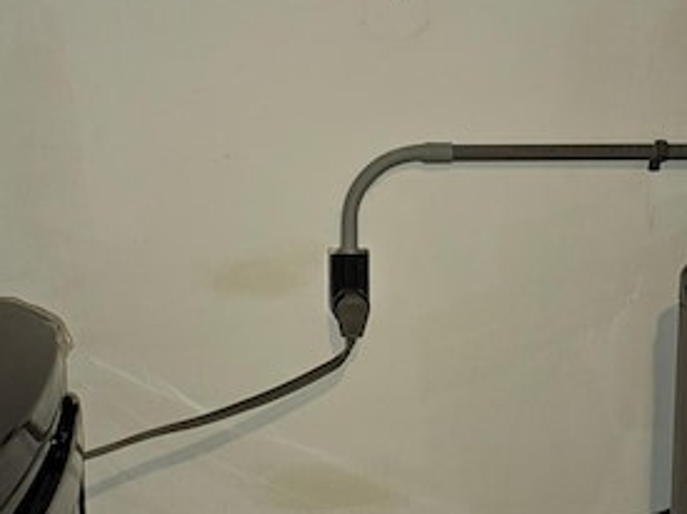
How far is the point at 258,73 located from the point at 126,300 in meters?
0.37

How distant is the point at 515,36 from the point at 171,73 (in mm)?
481

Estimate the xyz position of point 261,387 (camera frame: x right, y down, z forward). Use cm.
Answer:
(-12, 19, 163)

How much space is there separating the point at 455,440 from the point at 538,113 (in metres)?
0.50

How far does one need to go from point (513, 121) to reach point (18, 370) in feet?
2.71

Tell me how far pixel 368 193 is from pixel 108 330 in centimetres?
42

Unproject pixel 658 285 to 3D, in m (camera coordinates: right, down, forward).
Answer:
(0.47, 0.04, 1.66)

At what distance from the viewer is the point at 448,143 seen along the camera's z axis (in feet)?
5.20

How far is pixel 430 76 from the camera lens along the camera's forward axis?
1581 millimetres

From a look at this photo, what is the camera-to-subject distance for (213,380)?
1625 mm

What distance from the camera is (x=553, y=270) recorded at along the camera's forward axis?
1646mm

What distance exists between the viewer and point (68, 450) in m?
1.15

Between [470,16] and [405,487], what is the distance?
699 millimetres

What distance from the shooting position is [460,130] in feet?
5.25

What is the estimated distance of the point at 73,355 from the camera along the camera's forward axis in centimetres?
161

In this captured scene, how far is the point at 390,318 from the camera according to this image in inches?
64.3

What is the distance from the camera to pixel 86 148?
5.12ft

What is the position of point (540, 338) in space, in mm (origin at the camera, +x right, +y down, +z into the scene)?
(296, 122, 1662)
